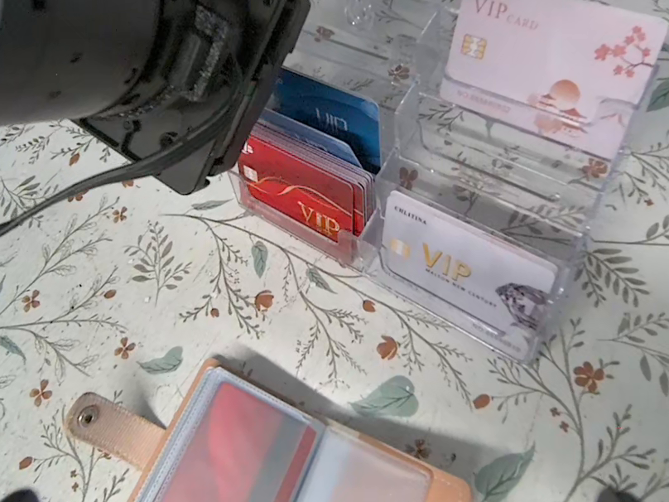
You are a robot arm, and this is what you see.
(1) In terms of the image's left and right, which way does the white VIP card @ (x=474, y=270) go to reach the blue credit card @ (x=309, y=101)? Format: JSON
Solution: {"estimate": "left"}
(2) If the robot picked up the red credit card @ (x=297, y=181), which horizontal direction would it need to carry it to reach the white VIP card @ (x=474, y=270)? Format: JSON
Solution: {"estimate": "right"}
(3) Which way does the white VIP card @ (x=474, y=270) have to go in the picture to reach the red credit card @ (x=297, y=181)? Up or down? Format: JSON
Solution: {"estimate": "up"}
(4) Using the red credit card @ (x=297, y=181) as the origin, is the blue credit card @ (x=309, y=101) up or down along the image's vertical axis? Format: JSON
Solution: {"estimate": "up"}
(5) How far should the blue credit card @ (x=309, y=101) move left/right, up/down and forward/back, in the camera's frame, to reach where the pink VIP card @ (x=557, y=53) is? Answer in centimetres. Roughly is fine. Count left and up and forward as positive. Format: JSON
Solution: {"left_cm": -11, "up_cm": 1, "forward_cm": -7}
